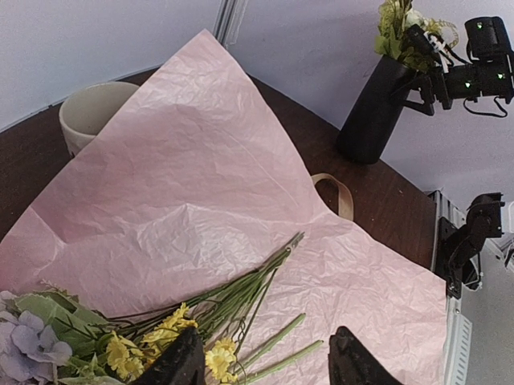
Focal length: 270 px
### Sideways move to line up with the beige ribbon at <345, 200>, please.
[A] 13.1 cm to the left [B] 13.1 cm to the right
B

### How far is the beige ribbon at <345, 200> in front of your fingers, counting only the gripper's forward direction?
[A] 15.2 cm [B] 33.4 cm
B

